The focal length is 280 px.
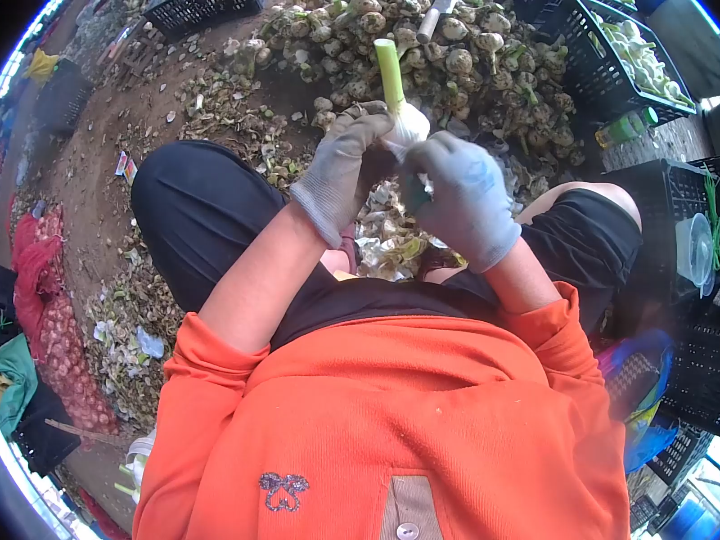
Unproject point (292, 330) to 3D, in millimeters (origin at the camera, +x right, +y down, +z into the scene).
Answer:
(-68, 60, 270)

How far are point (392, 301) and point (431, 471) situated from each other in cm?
15.9

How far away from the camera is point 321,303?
30.2 cm

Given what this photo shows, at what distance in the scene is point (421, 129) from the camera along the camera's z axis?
244 millimetres

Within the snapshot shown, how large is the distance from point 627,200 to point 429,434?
0.386 metres

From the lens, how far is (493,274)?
9.55 inches

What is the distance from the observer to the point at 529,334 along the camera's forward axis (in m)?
0.231

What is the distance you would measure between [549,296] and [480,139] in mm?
507

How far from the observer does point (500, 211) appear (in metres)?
0.224

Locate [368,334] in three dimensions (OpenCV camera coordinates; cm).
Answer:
(0.7, 5.2, 22.0)

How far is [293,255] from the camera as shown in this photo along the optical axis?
0.245 meters

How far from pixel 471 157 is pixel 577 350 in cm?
22.7

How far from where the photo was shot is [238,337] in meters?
0.236

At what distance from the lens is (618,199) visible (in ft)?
0.783

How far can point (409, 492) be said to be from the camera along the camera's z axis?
0.117 m

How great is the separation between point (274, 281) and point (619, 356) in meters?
0.657

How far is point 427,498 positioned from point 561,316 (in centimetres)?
20.7

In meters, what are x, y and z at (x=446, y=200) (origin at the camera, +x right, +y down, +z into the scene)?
(0.070, -0.058, 0.217)
